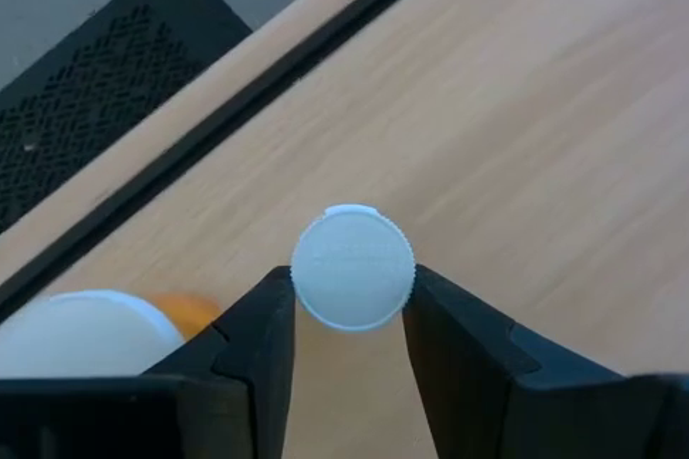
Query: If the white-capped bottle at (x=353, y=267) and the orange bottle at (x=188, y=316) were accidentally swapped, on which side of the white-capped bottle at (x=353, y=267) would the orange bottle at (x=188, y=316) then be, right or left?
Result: right
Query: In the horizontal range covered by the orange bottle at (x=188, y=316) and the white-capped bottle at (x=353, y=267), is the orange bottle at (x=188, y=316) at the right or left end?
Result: left
